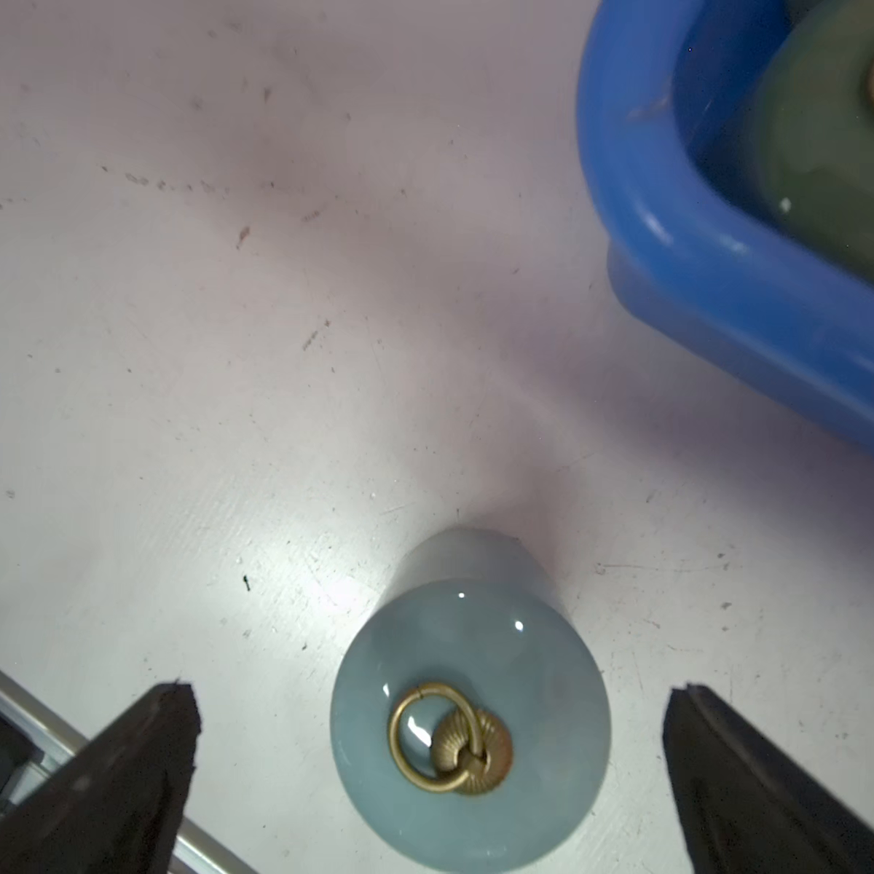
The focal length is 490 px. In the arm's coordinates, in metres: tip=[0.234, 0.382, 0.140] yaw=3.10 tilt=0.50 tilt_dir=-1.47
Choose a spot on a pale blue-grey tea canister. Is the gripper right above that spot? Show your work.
Pale blue-grey tea canister: at (469, 727)
Where the gripper would land: (453, 644)
Error right in the picture ~ 0.005 m
Error up in the picture ~ -0.018 m
Picture right, in the arm's axes = (cos(yaw), sin(yaw)) = (cos(3.10), sin(3.10)) = (-0.999, 0.042)
Picture up, in the arm's axes = (-sin(yaw), cos(yaw)) = (-0.042, -0.999)
Move = error right * picture right + error up * picture up = 0.005 * (-0.999, 0.042) + (-0.018) * (-0.042, -0.999) = (-0.004, 0.018) m
Target = tip + move = (0.234, 0.382) + (-0.004, 0.018) = (0.230, 0.400) m
Length of the move = sqrt((-0.004)**2 + 0.018**2) = 0.018 m
Lined up (within 0.02 m)? 0.018 < 0.02, so yes
